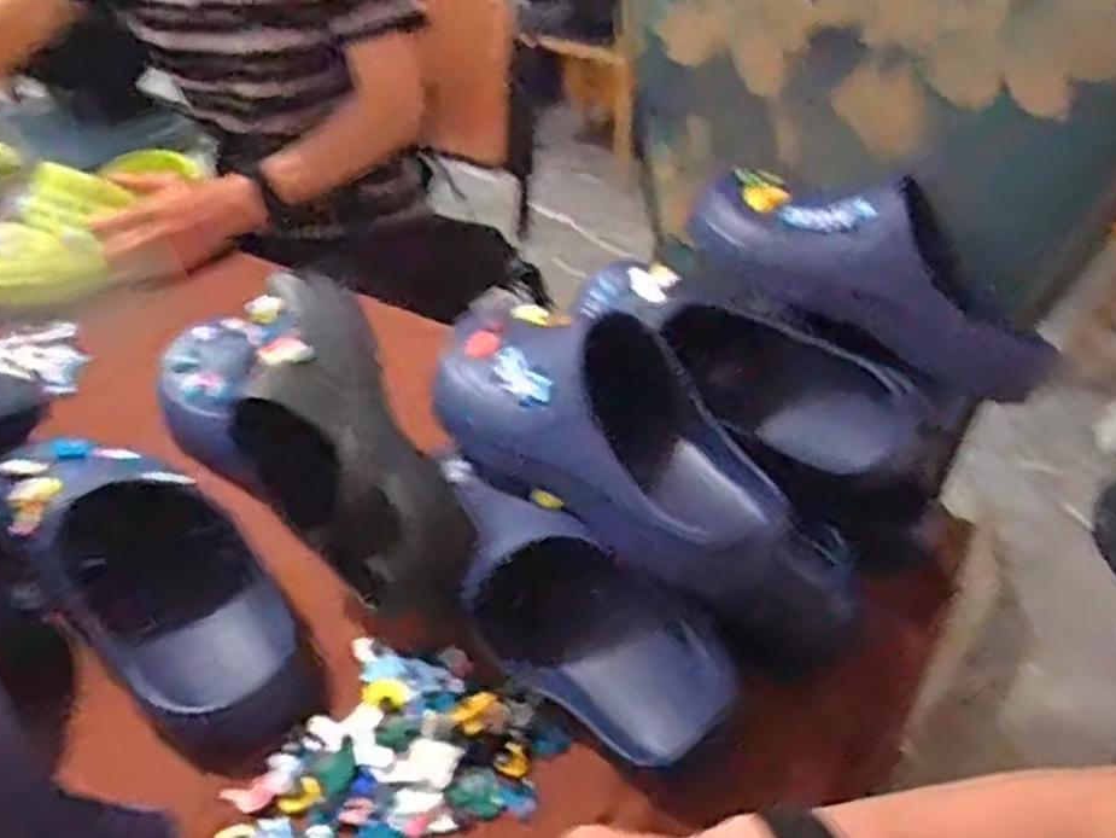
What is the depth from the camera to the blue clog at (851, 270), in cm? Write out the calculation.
Edges: (708, 190), (1057, 356)
True span parallel to the image plane ≈ 28.2 cm
Span in pixels = √((1057 - 708)² + (356 - 190)²) = 386 px
Focal length ≈ 900 px
Distance from the camera = focal length × true span / span in pixels = 900 × 28.2 / 386 = 65.8 cm
